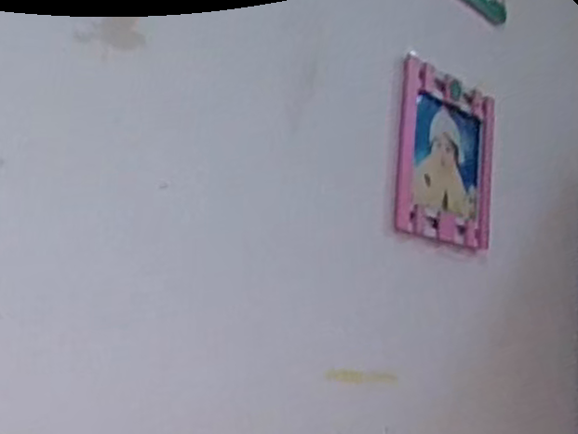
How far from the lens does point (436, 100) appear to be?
1.539 meters

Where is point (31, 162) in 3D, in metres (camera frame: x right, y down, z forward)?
(-0.333, -0.070, 0.929)

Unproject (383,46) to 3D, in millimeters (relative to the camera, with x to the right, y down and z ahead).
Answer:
(175, -318, 1370)

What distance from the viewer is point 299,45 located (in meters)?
1.274

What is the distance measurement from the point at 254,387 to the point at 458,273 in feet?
2.123

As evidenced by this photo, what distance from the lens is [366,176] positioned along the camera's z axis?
54.54 inches

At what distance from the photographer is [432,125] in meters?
1.560

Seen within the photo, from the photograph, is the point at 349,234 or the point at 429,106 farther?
the point at 429,106

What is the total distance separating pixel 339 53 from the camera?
1.306 metres

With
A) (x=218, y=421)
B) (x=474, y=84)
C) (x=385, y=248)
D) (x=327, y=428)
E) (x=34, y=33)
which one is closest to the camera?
(x=34, y=33)

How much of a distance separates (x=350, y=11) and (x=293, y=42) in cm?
12.3

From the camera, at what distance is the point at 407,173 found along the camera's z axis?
4.761 feet

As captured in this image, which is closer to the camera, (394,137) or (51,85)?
(51,85)

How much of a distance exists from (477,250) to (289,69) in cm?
63.1

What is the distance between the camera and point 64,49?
956 millimetres

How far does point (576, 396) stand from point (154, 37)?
1566 mm

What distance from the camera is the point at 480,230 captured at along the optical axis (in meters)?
1.616

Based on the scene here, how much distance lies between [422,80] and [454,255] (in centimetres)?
39.1

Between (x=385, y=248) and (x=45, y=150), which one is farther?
(x=385, y=248)

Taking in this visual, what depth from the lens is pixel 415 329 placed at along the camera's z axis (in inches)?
69.07

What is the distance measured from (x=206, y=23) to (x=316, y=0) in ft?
0.733

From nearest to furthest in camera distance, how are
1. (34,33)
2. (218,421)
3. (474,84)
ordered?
(34,33), (218,421), (474,84)

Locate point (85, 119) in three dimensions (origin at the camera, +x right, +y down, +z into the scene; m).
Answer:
(-0.283, -0.135, 1.001)
